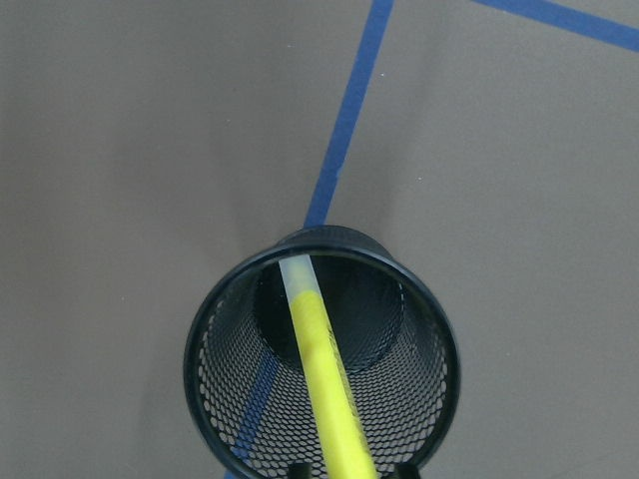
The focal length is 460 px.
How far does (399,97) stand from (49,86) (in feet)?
0.595

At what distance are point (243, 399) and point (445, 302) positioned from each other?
0.114 m

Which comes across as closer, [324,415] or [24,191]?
[324,415]

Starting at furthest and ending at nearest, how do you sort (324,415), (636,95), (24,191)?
(24,191) > (636,95) > (324,415)

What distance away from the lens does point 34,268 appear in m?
0.253

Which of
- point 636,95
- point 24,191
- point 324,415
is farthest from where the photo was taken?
point 24,191

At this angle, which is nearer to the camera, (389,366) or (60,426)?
(389,366)

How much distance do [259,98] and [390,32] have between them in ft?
0.239

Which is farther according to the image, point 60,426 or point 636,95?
point 60,426

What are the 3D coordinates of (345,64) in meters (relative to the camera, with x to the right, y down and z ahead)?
(0.013, -0.089, 0.232)

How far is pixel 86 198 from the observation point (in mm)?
247

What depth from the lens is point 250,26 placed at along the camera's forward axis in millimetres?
232

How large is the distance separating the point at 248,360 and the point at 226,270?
0.174ft

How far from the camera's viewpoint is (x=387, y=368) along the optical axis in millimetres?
230

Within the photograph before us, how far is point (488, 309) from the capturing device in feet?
0.798

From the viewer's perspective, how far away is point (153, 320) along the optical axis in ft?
0.831

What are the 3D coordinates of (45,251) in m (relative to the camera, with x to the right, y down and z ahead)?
(-0.149, 0.006, 0.252)

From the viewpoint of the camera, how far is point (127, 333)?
255 millimetres

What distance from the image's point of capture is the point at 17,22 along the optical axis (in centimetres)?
23.7

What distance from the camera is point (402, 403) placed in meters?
0.202

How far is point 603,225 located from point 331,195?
0.455 feet

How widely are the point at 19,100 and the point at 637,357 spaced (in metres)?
0.352

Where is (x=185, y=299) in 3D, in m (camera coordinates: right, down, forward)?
(-0.073, 0.032, 0.251)
